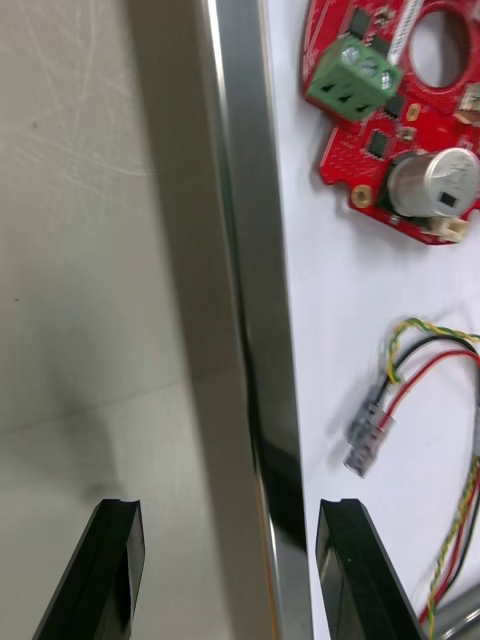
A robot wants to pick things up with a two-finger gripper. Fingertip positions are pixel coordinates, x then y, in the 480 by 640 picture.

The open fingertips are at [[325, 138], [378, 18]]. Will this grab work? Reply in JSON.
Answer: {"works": true}

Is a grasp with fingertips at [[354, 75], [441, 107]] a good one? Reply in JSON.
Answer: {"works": false, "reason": "finger_hits_object"}

